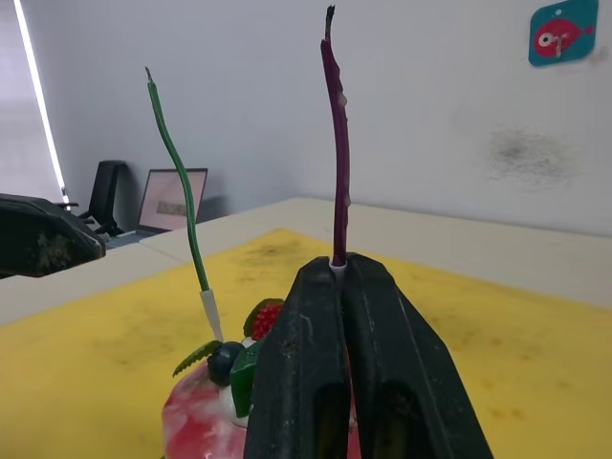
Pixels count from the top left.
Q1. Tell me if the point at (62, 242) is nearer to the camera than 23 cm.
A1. Yes.

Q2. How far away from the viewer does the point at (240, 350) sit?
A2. ~13.2 cm.

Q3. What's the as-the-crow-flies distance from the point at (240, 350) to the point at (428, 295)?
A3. ~26.9 cm.

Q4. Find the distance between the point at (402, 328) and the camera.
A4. ~6.8 cm.

